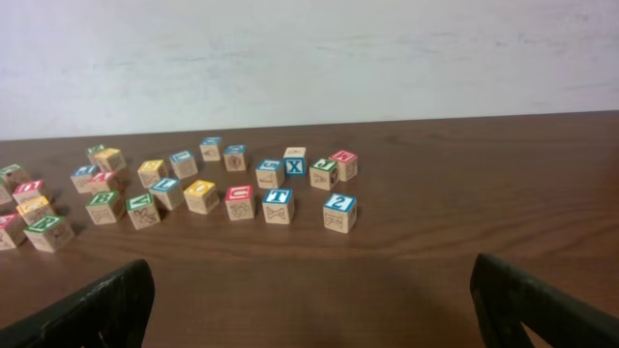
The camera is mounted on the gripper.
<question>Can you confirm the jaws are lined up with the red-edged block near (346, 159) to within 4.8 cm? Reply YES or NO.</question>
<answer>NO</answer>
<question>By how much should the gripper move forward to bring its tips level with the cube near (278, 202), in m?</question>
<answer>0.242 m</answer>
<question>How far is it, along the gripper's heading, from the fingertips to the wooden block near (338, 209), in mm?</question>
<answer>222 mm</answer>
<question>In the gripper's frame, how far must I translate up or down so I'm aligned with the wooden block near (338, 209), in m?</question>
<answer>Down: 0.106 m</answer>
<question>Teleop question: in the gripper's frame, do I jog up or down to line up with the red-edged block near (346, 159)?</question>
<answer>Down</answer>
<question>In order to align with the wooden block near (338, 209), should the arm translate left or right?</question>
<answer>Right</answer>
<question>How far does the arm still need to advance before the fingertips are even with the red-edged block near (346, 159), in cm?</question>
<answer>32.9 cm</answer>
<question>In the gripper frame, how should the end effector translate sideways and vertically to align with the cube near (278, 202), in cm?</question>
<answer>Left: 3.4 cm, then down: 10.9 cm</answer>
